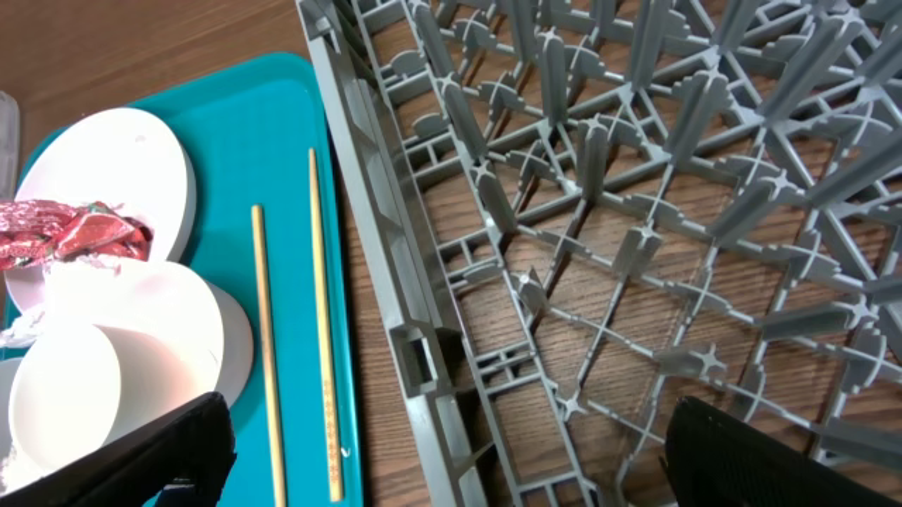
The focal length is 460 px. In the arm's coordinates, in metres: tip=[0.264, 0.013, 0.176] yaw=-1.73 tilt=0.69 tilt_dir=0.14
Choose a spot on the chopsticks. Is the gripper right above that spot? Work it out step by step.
Chopsticks: at (320, 295)
Going straight down, the gripper lands at: (521, 382)
Gap right in the picture ~ -0.132 m
Gap up in the picture ~ 0.054 m
Picture right, in the arm's axes = (cos(yaw), sin(yaw)) = (cos(-1.73), sin(-1.73)) = (-0.159, -0.987)
Picture up, in the arm's axes = (-sin(yaw), cos(yaw)) = (0.987, -0.159)
Move = gap right * picture right + gap up * picture up = -0.132 * (-0.159, -0.987) + 0.054 * (0.987, -0.159) = (0.074, 0.122) m
Goal = tip + move = (0.264, 0.013) + (0.074, 0.122) = (0.338, 0.135) m
Distance to move = sqrt(0.074**2 + 0.122**2) = 0.143 m
Lined up (within 0.02 m)? 0.143 >= 0.02, so no
